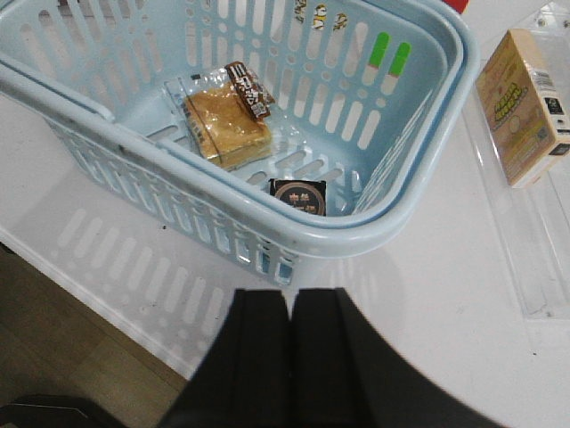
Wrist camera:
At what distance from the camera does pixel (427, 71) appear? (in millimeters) approximately 342 millimeters
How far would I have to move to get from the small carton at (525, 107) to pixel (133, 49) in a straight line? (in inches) approximately 15.6 inches
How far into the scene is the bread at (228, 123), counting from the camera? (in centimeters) approximately 42.5 centimeters
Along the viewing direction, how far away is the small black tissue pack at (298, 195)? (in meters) approximately 0.409 meters
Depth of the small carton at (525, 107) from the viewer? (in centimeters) approximately 45.0 centimeters
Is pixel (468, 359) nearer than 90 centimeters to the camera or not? yes
